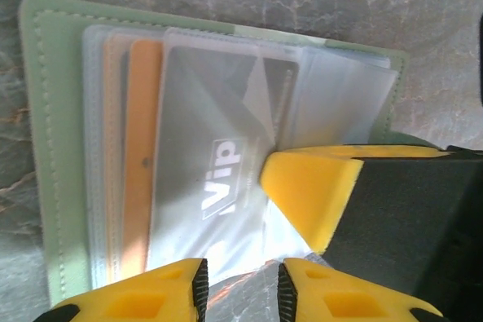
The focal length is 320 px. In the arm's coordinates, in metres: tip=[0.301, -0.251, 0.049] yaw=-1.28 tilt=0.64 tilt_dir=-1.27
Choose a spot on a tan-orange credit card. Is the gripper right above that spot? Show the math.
Tan-orange credit card: pixel (146, 59)
Where the gripper would land: (193, 222)
Offset right in the image ~ -0.008 m
Offset up in the image ~ 0.058 m
Image right, in the arm's axes = (cos(yaw), sin(yaw)) = (cos(-1.28), sin(-1.28)) = (0.287, -0.958)
Image up, in the arm's axes = (-sin(yaw), cos(yaw)) = (0.958, 0.287)
Move = offset right * image right + offset up * image up = -0.008 * (0.287, -0.958) + 0.058 * (0.958, 0.287) = (0.053, 0.024) m
Goal = tip + move = (0.301, -0.251) + (0.053, 0.024) = (0.354, -0.227) m
Length of the move = sqrt(0.053**2 + 0.024**2) = 0.058 m
Lined up (within 0.02 m)? 0.058 >= 0.02, so no
